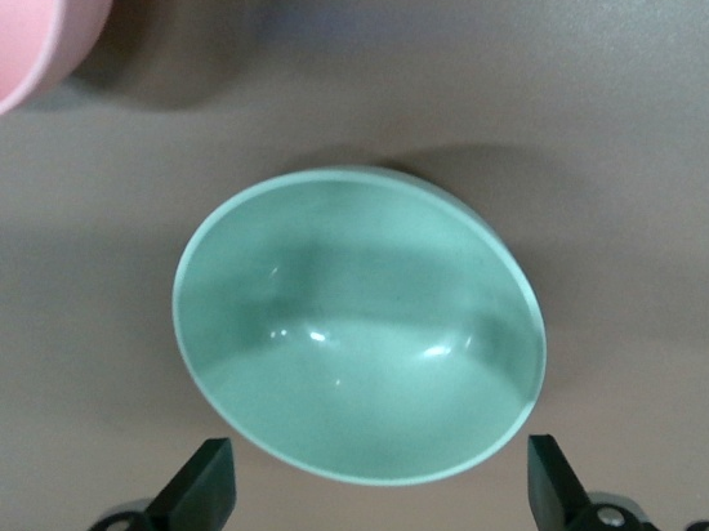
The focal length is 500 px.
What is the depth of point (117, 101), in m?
0.21
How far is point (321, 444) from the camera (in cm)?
22.3
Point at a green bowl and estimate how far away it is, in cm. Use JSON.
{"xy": [359, 326], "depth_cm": 23.8}
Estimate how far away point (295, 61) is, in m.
0.20
